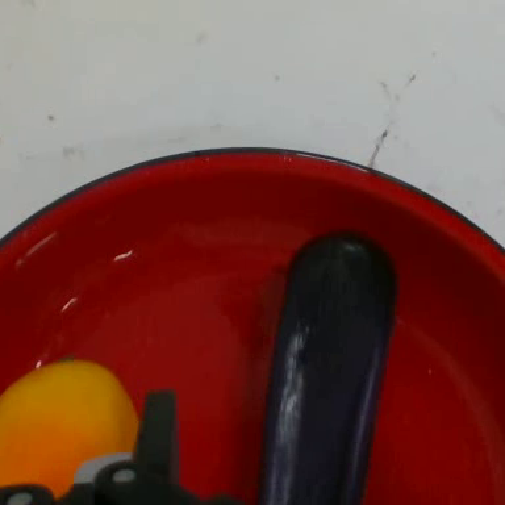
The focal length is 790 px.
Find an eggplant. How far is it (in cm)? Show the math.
Location: (326, 380)
Opposite edges: (271, 374), (379, 392)
Apparent size = sqrt((379 - 271)^2 + (392 - 374)^2) = 109 px
Physical size ≈ 3.5 cm
Depth = focal length * physical size / apparent size = 790 * 3.5 / 109 = 25.4 cm
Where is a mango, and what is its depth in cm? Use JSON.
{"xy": [44, 428], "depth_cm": 25.0}
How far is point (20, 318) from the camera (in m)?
0.296
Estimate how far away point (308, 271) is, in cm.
26.8
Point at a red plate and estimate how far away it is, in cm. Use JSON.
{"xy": [168, 264], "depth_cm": 30.5}
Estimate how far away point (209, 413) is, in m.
0.287
